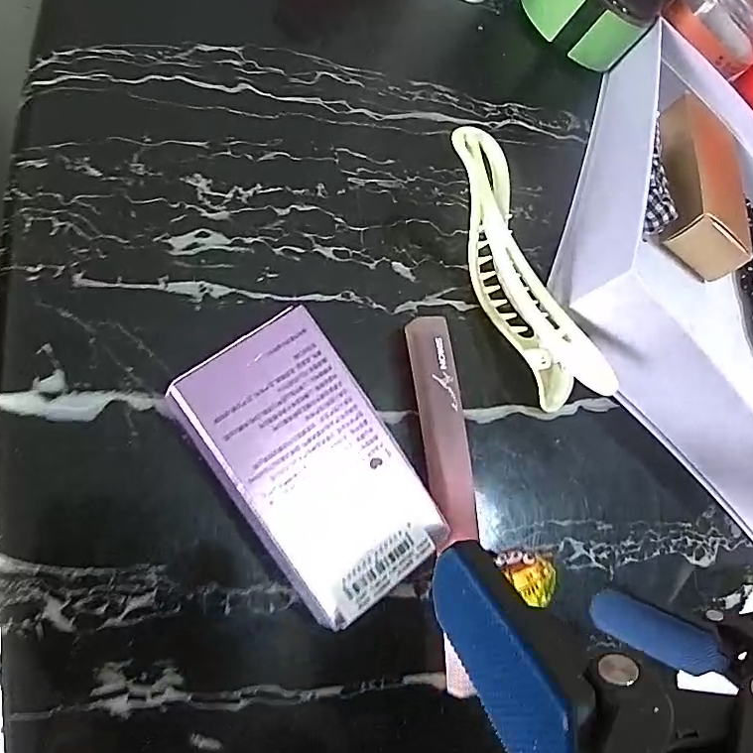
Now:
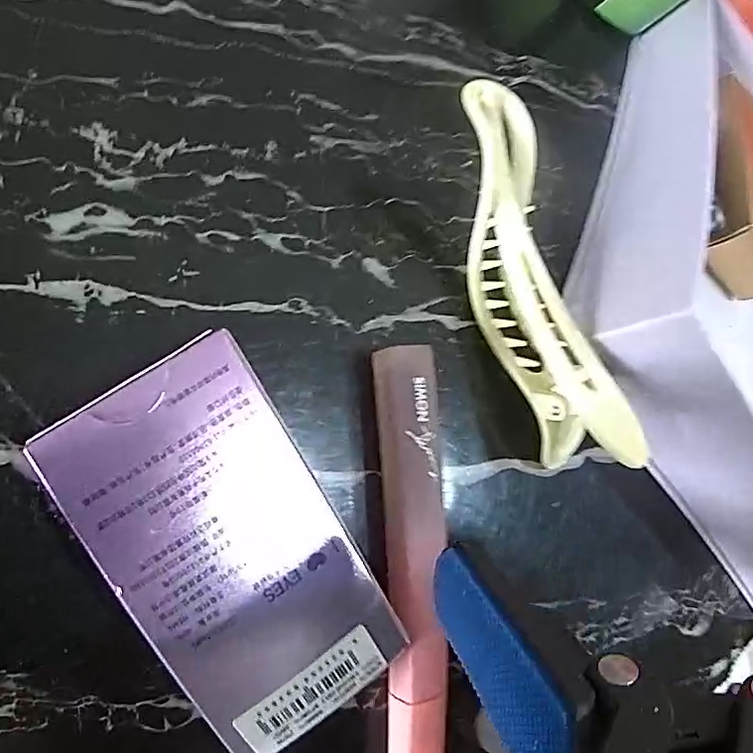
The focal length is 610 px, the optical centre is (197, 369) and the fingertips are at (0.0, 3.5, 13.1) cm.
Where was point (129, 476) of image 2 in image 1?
[244, 403]
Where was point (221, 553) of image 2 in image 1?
[310, 456]
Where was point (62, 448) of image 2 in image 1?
[197, 384]
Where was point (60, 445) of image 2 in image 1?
[195, 382]
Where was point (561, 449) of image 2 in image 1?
[555, 396]
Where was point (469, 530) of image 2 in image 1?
[488, 457]
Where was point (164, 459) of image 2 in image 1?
[267, 391]
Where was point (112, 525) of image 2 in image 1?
[235, 436]
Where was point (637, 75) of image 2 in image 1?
[604, 106]
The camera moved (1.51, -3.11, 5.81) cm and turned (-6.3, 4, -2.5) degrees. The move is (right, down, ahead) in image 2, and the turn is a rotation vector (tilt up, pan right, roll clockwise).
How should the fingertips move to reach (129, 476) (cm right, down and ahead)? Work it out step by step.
In image 1: (244, 403)
Lens distortion: small
Without the rotation = (244, 403) rotated by (6.3, -4, 2.5) degrees = (201, 337)
Disparity in y = 337 - 476 = -139 px
Pixels from centre = 337 - 369 = -32 px
Depth = (focal length * move down - pixels from centre * move ahead) / disparity = (610 * (-3.11) - (-32) * 5.81) / (-139) = (-1897.1 - (-185.92)) / (-139) = -1711.18 / (-139) = 12.3 cm
Right of the camera = (x - centre x) * depth / focal length = (129 - 197) * 12.3 / 610 = -1.4 cm
Down from the camera = (y - centre y) * depth / focal length = (476 - 369) * 12.3 / 610 = 2.2 cm
From the fingertips = (right, down, depth) - fingertips = (-1.4, 2.2, 12.3) - (0.0, 3.5, 13.1) = (-1.4, -1.3, -0.8) cm
Would the fingertips close on that exact spot? maybe
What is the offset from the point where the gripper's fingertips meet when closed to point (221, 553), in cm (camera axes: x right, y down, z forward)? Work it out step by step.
In image 1: (310, 456)
Lens distortion: small
Without the rotation = (310, 456) rotated by (6.3, -4, 2.5) degrees = (263, 392)
Disparity in y = 392 - 553 = -161 px
Pixels from centre = 392 - 369 = 23 px
Depth = (focal length * move down - pixels from centre * move ahead) / disparity = (610 * (-3.11) - 23 * 5.81) / (-161) = (-1897.1 - 133.63) / (-161) = -2030.73 / (-161) = 12.6 cm
Right of the camera = (x - centre x) * depth / focal length = (221 - 197) * 12.6 / 610 = 0.5 cm
Down from the camera = (y - centre y) * depth / focal length = (553 - 369) * 12.6 / 610 = 3.8 cm
From the fingertips = (right, down, depth) - fingertips = (0.5, 3.8, 12.6) - (0.0, 3.5, 13.1) = (0.5, 0.3, -0.5) cm
Would the fingertips close on that exact spot? yes
